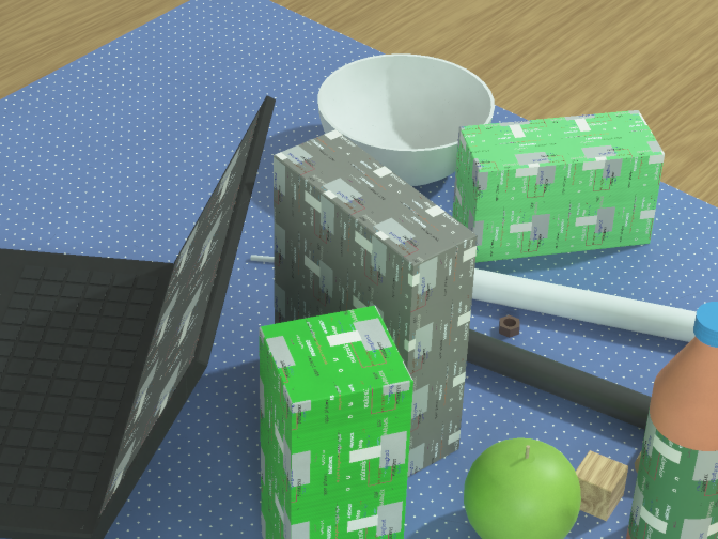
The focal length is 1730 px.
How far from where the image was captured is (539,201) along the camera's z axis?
56.46 inches

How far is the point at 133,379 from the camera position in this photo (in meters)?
1.32

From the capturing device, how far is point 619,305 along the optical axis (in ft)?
4.54

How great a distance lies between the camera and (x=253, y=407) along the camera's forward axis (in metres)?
1.32

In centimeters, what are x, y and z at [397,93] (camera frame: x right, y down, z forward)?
(3.6, -16.3, 160.5)

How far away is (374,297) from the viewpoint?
46.82 inches

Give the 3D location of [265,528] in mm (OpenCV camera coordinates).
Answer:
(-65, 179, 1196)

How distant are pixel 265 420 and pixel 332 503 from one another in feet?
0.23

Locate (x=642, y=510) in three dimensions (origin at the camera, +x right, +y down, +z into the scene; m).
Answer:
(0.193, 0.164, 1.172)

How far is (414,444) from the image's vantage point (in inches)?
48.96

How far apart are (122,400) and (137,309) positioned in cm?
10.5

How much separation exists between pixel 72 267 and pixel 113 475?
26.1 cm

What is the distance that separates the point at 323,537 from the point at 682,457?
0.24m

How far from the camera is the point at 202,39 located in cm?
173.4

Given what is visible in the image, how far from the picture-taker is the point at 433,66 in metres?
1.59

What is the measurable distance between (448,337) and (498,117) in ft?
1.58

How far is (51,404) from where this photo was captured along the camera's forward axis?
1294mm

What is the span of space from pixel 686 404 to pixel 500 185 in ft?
1.20
